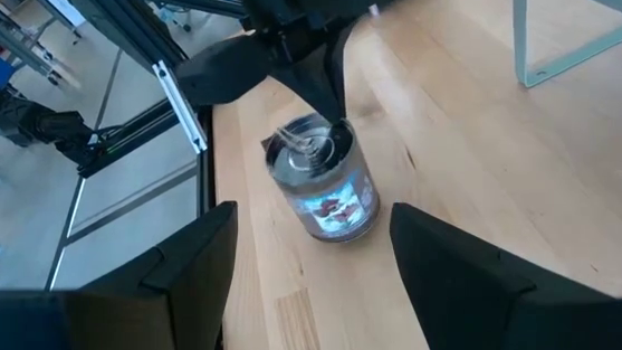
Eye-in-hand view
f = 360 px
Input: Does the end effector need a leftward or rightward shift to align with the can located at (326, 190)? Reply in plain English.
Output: To bring the tool in line with the can located at (326, 190), nudge it right.
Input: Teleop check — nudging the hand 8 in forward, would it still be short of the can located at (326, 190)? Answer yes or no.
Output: no
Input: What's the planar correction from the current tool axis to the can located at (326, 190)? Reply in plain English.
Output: The alignment correction needed for the can located at (326, 190) in the gripper's own frame is 0.8 in to the right and 2.5 in down.
